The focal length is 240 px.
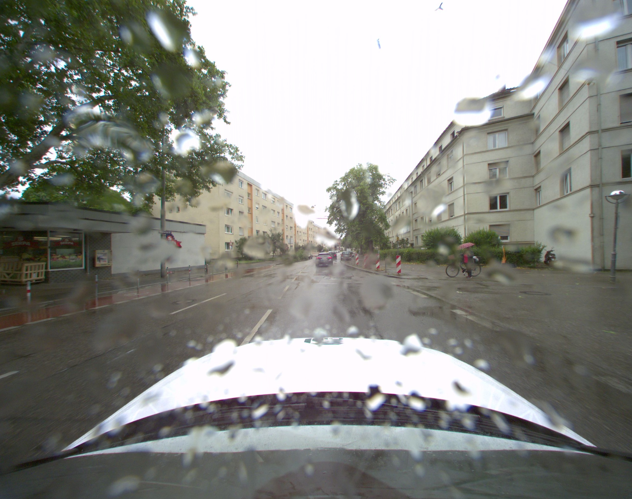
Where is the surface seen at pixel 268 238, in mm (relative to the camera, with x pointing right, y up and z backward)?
(-10365, 1932, -46992)

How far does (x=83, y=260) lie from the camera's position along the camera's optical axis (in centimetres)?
1410

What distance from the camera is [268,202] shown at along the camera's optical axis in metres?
53.6

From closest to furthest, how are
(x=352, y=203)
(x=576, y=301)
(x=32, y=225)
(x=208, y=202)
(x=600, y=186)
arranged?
(x=576, y=301)
(x=32, y=225)
(x=600, y=186)
(x=208, y=202)
(x=352, y=203)

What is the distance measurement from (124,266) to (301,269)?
41.6ft

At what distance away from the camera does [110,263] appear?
15.3 meters

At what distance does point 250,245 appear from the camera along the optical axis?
39849 mm

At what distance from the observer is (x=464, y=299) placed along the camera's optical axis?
265 inches

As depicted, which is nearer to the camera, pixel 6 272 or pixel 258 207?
pixel 6 272

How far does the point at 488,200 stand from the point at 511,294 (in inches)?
792

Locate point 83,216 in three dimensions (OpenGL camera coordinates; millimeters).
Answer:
(-14131, 1838, -14119)

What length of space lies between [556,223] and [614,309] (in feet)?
55.2

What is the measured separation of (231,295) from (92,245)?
503 inches

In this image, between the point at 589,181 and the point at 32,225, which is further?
the point at 589,181

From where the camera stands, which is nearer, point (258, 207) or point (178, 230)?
point (178, 230)

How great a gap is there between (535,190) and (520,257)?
34.7ft

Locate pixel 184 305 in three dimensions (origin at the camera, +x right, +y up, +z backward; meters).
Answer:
(-3.96, -1.66, -6.88)

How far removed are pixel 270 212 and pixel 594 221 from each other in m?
49.8

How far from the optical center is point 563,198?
54.5 feet

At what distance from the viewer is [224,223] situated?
3687 cm

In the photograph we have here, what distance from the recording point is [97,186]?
14.3 m

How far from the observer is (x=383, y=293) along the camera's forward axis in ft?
45.7

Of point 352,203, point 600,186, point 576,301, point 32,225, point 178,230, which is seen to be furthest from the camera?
point 352,203
